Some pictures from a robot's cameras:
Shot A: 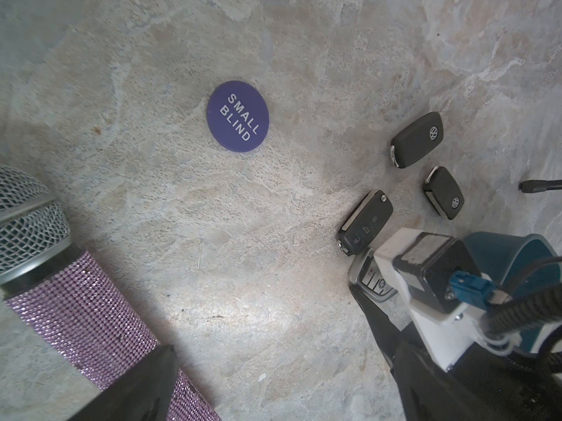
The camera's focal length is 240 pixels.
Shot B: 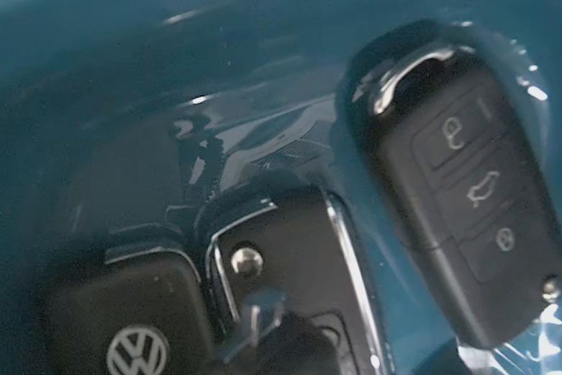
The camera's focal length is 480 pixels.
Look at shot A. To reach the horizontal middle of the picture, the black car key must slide left.
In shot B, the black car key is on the right.
